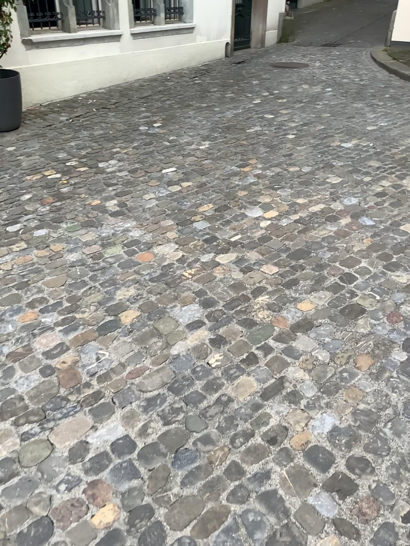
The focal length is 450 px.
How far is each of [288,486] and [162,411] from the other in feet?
1.75

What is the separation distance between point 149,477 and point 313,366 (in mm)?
823

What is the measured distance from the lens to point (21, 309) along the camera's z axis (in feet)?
7.48

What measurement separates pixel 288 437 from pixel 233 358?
442 millimetres

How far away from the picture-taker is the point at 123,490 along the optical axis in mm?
1479

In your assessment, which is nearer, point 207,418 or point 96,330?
point 207,418

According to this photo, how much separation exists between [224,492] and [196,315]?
907 millimetres

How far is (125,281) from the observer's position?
2.46 metres

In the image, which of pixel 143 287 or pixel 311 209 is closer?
pixel 143 287

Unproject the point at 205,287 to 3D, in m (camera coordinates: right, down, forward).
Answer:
(0.00, 0.11, 2.41)

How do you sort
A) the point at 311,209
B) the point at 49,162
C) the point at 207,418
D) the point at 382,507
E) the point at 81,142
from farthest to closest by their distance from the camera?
the point at 81,142 > the point at 49,162 > the point at 311,209 > the point at 207,418 > the point at 382,507

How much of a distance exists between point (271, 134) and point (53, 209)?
97.5 inches

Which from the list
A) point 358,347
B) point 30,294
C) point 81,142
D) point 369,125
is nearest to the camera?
point 358,347

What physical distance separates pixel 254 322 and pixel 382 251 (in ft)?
3.42

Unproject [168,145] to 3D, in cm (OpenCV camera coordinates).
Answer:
(-35, -119, 441)

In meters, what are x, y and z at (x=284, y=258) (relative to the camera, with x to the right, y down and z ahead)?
(0.47, -0.05, 2.65)

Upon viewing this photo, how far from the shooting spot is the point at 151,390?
6.01 feet

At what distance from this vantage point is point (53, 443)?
163cm

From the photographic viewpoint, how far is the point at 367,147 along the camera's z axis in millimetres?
4324

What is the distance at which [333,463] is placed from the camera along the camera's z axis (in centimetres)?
155

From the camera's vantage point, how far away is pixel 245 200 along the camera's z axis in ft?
10.9

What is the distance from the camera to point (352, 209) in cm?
320

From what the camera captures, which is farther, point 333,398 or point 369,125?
point 369,125
